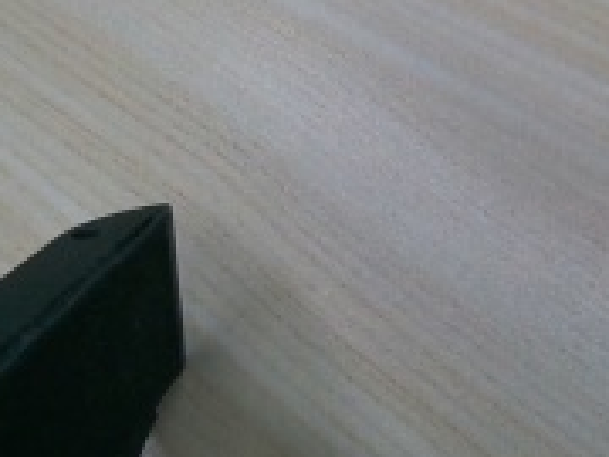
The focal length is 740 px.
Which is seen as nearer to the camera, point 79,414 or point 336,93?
point 79,414

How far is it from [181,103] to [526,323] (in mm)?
64

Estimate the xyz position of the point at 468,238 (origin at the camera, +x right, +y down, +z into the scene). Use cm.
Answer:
(2.4, 0.2, 10.4)

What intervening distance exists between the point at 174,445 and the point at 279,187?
3.8cm

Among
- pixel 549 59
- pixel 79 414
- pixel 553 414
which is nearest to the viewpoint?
pixel 79 414

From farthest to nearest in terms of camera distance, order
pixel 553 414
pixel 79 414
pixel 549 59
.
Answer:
pixel 549 59
pixel 553 414
pixel 79 414

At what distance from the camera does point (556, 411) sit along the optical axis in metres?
0.093

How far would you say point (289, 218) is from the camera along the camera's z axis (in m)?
0.111

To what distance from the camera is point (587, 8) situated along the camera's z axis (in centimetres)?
11.7

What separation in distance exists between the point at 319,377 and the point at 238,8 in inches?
2.58

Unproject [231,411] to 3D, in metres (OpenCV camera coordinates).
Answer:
(-0.009, 0.024, 0.101)

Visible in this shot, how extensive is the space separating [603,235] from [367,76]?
45 mm

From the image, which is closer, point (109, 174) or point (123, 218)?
point (123, 218)

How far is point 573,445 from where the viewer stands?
0.297 ft

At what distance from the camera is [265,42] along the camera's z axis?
12.5 centimetres

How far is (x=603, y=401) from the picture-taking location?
9.2cm

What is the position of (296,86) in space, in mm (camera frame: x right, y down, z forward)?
(-1, -23, 120)

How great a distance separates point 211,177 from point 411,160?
0.030 meters

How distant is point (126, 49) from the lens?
0.129 m

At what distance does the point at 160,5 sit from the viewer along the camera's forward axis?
13.2cm

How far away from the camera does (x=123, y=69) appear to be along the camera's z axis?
127 millimetres

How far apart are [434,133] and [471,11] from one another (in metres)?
0.025

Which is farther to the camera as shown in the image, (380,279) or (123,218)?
(380,279)
